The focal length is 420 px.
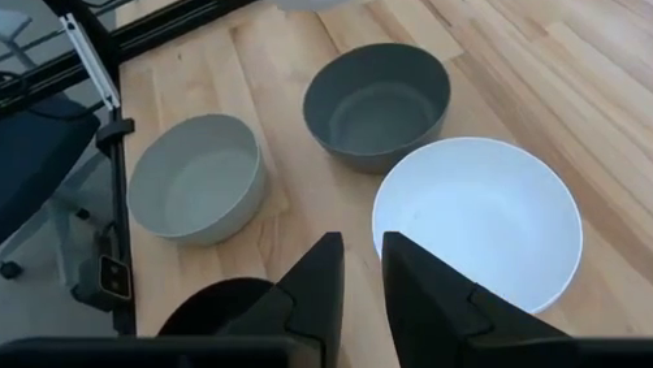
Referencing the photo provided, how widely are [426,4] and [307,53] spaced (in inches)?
7.32

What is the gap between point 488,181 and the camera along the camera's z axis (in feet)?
1.282

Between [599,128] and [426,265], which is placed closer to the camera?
[426,265]

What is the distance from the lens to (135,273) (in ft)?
1.582

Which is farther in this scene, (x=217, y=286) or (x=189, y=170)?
(x=189, y=170)

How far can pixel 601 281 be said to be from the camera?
354 millimetres

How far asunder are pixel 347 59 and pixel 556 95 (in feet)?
0.777

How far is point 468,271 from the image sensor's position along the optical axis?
37.4cm

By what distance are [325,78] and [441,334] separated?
44.7 centimetres

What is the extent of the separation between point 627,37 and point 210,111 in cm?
53.2

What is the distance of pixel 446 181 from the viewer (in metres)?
0.402

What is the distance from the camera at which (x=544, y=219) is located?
352 mm

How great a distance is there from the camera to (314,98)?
48.1cm

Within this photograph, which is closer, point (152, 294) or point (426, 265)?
point (426, 265)

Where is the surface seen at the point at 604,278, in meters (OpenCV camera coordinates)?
(0.235, 0.080, 0.355)

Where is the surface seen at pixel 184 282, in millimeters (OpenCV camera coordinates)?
(-154, 107, 459)

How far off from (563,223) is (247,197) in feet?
0.949

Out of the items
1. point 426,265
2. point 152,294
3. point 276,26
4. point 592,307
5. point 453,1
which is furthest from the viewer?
point 276,26

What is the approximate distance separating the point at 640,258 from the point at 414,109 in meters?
0.264

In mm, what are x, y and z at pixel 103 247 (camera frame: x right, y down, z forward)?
(-251, 72, 477)

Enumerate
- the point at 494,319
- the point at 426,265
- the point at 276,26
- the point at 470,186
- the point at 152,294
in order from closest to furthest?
the point at 494,319, the point at 426,265, the point at 470,186, the point at 152,294, the point at 276,26

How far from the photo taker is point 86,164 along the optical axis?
1769 millimetres

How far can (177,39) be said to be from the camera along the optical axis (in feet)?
2.349
